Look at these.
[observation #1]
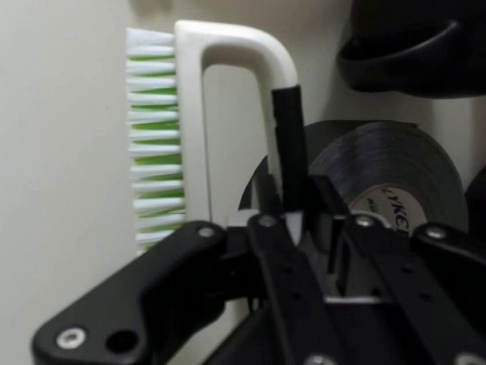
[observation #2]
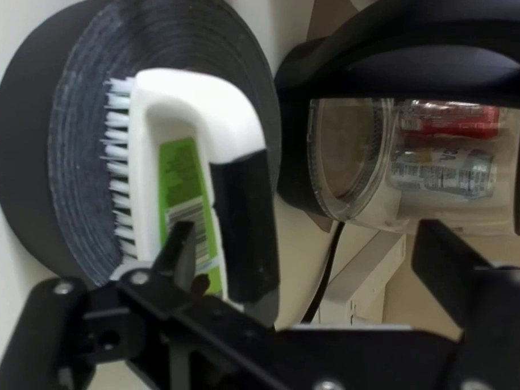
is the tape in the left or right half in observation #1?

Right.

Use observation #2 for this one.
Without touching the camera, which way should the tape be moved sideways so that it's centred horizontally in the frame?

Right.

